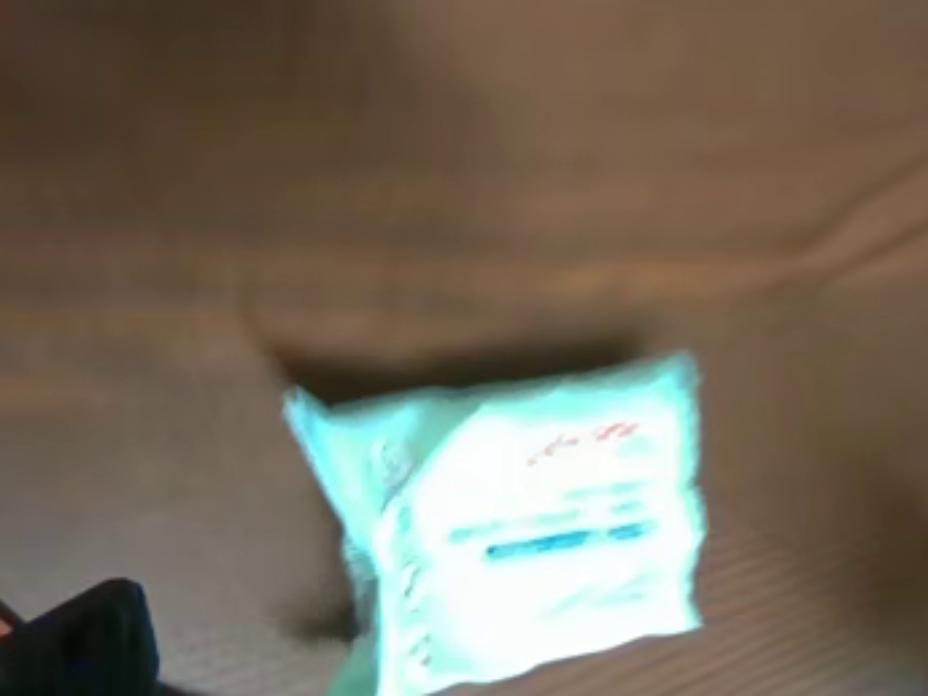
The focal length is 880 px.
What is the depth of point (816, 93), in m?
0.337
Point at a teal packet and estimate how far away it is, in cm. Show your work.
Location: (513, 497)
Edges: (491, 386), (519, 674)
Size in pixels = √((519 − 491)² + (674 − 386)²) = 289 px
Real size ≈ 7.3 cm
Depth = focal length × real size / size in pixels = 880 × 7.3 / 289 = 22.2 cm
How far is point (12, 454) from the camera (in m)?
0.190
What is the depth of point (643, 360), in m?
0.284
